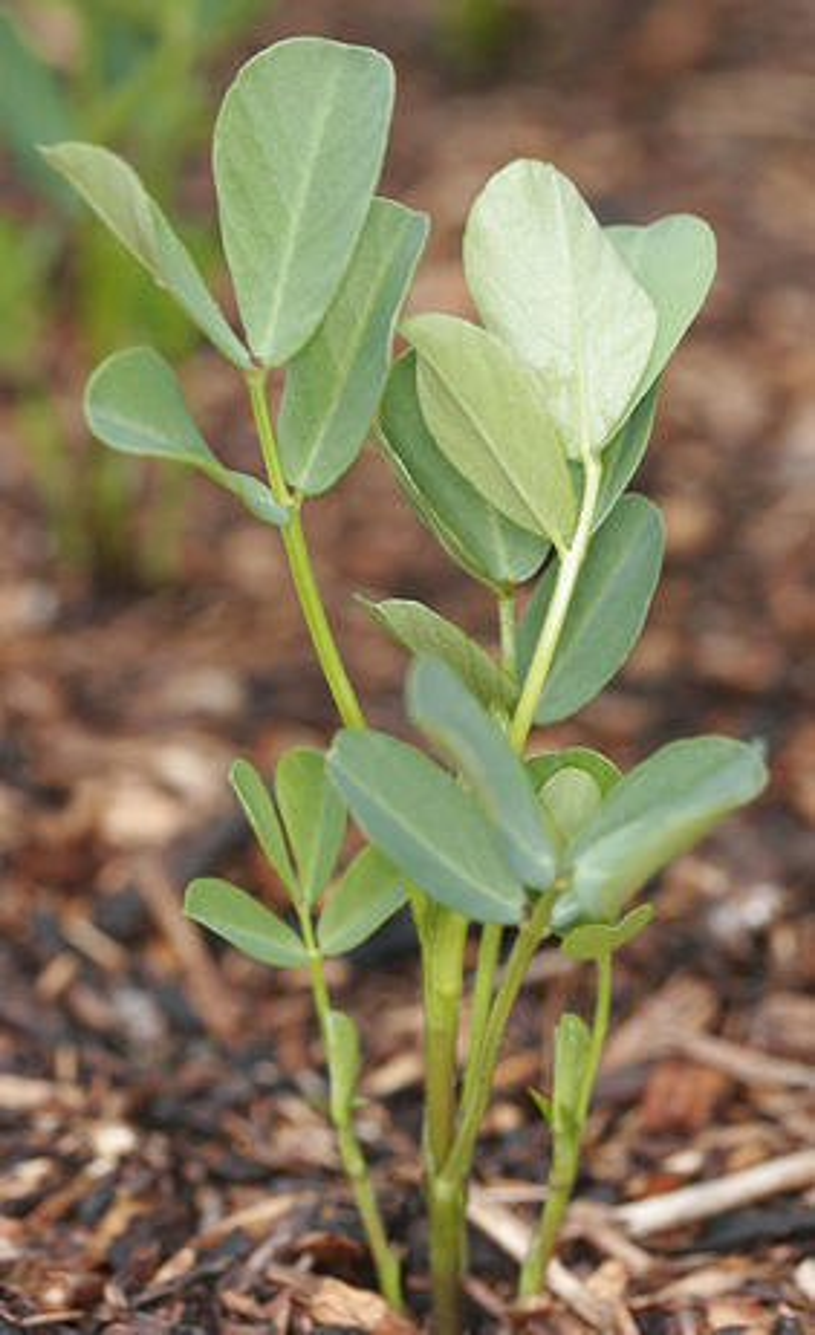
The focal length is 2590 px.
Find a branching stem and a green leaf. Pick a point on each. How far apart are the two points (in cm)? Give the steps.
Branching stem: at (302, 564), depth ≈ 32.7 cm
Green leaf: at (299, 180), depth ≈ 32.6 cm
Difference across the image ≈ 4.8 cm
Depth difference = 32.7 - 32.6 = 0.1 cm
Straight-line distance = √(difference across the image² + depth difference²) = √(4.8² + 0.1²) = 4.8 cm
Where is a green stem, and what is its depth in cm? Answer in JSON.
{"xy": [351, 1142], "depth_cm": 36.2}
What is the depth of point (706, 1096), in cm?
45.0
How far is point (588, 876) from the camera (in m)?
0.308
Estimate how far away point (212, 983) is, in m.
0.491
